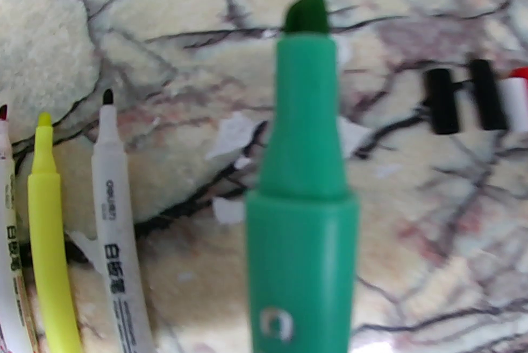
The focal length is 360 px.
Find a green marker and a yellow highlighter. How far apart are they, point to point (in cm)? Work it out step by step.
Green marker: at (301, 253), depth ≈ 4.0 cm
Yellow highlighter: at (51, 257), depth ≈ 11.2 cm
Gap across the image ≈ 9.6 cm
Depth gap = 11.2 − 4.0 = 7.2 cm
Total distance = √(gap across the image² + depth gap²) = √(9.6² + 7.2²) = 12.0 cm
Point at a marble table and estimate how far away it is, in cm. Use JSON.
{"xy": [469, 274], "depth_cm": 16.9}
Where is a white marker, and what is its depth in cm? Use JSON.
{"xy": [120, 264], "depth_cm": 11.7}
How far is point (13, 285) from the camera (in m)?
0.106
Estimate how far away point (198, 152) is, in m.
0.136
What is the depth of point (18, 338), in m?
0.105
